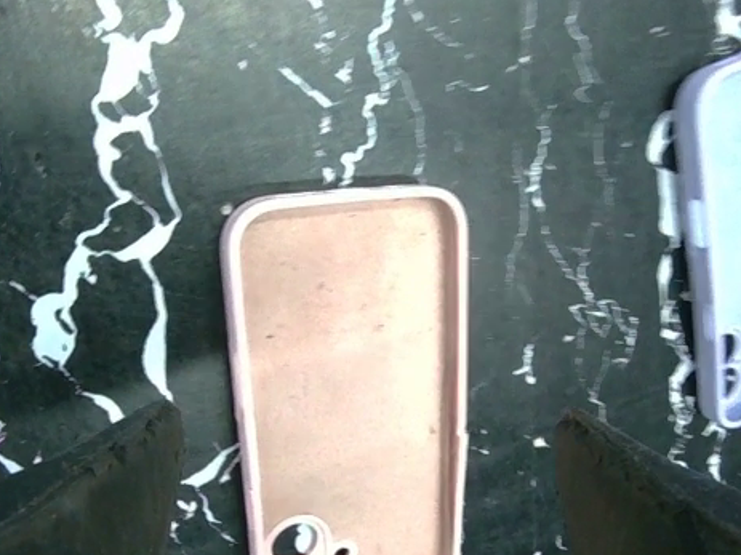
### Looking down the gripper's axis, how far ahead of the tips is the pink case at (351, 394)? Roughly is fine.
2 in.

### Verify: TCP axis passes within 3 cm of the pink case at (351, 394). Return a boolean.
False

